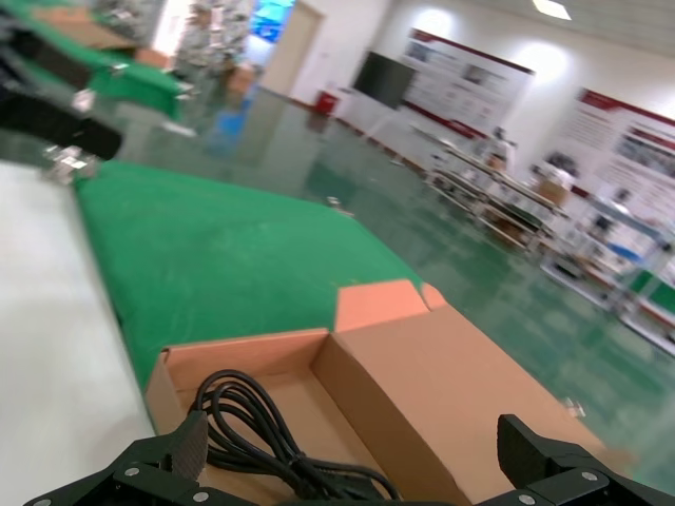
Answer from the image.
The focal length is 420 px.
Tell me how much more distant pixel x=394, y=135 is than pixel x=608, y=263. Tell me briefly. In this image, pixel x=394, y=135 is behind pixel x=608, y=263 by roughly 1.53 m.
Tell me how much more distant pixel x=311, y=91 is than pixel x=615, y=286. Tell me briefly. In this image, pixel x=311, y=91 is behind pixel x=615, y=286 by roughly 1.36 m.
Tell me how much more distant pixel x=447, y=162 is than pixel x=68, y=434. Tell me briefly. In this image, pixel x=447, y=162 is behind pixel x=68, y=434 by roughly 4.46 m.
From where this photo was taken, how far away is pixel x=321, y=113? Tell me briefly. Pixel x=321, y=113 sits 5.29 m from the camera.
Length of the straight line joining pixel x=394, y=135 and pixel x=68, y=434? Tell me briefly. Taking depth into account, pixel x=394, y=135 and pixel x=68, y=434 are 5.31 m apart.
Between pixel x=608, y=263 and pixel x=311, y=91, what's the distance? Tell me briefly. Pixel x=608, y=263 and pixel x=311, y=91 sit about 3.68 m from each other.
